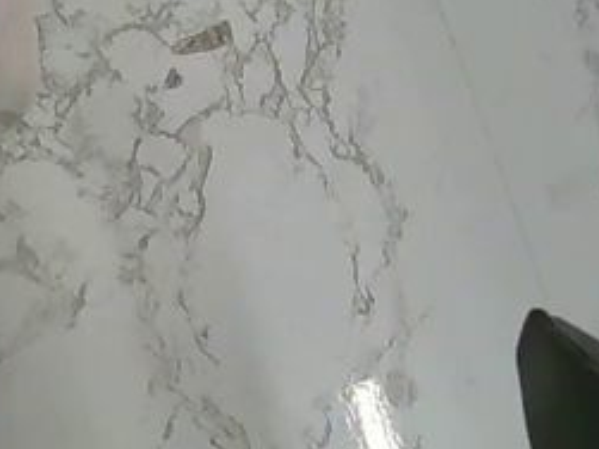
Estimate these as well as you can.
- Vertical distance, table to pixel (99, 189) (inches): 0
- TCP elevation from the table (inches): 5
